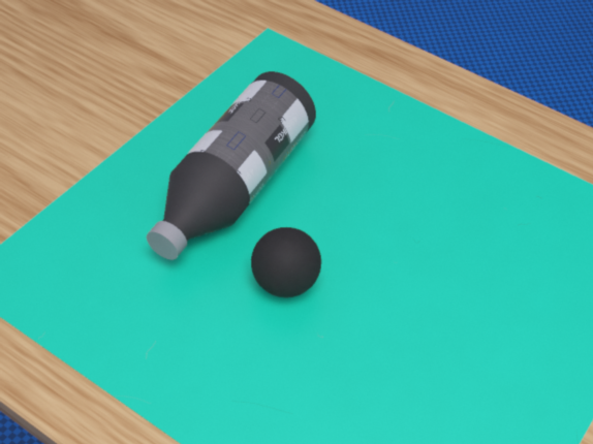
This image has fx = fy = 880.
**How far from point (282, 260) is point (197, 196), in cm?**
9.1

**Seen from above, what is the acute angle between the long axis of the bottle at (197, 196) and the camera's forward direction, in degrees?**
28

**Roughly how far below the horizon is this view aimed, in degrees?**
49

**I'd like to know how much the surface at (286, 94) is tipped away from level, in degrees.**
24

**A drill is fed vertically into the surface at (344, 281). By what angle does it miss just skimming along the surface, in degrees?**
90

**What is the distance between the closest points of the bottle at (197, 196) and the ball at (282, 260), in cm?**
3.4

